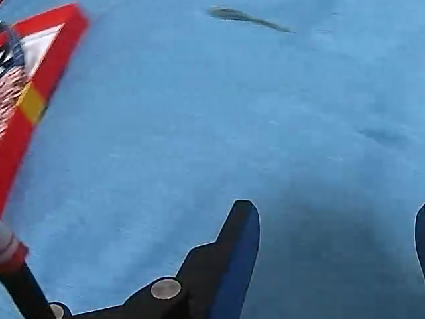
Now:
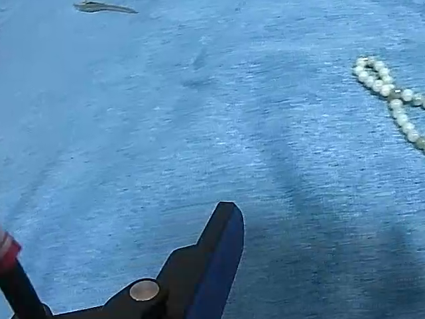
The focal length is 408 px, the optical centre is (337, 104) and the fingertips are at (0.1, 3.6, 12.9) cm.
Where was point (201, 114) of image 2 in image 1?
[394, 176]
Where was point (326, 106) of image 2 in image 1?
out of view
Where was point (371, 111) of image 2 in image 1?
out of view
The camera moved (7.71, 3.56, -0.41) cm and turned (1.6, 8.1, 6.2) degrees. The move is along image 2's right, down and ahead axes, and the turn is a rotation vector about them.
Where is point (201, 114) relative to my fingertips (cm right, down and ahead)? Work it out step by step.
Same point in image 1: (394, 176)
Lens distortion: small
With the camera's turn undone = (394, 176) rotated by (-1.6, -8.1, -6.2) degrees = (344, 184)
Shift in x = 344 - 201 = 143 px
Pixels from centre = 344 - 337 = 7 px
Depth = (focal length * move right - pixels from centre * move ahead) / shift = (408 * 7.71 - 7 * (-0.41)) / 143 = (3145.68 - (-2.87)) / 143 = 3148.55 / 143 = 22.0 cm
Right of the camera: about -7.6 cm
Down from the camera: about 0.6 cm
From the fingertips = (right, down, depth) - fingertips = (-7.6, 0.6, 22.0) - (0.1, 3.6, 12.9) = (-7.7, -3.0, 9.1) cm
Between the fingers? no
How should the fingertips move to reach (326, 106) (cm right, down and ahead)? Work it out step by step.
Same point in image 1: out of view, so can't triangulate
Depth by eye: about 20.5 cm
Right of the camera = (x - centre x) * depth / focal length = (326 - 337) * 20.5 / 408 = -0.6 cm
Down from the camera = (y - centre y) * depth / focal length = (106 - 104) * 20.5 / 408 = 0.1 cm
From the fingertips = (right, down, depth) - fingertips = (-0.6, 0.1, 20.5) - (0.1, 3.6, 12.9) = (-0.7, -3.5, 7.6) cm
Between the fingers? no
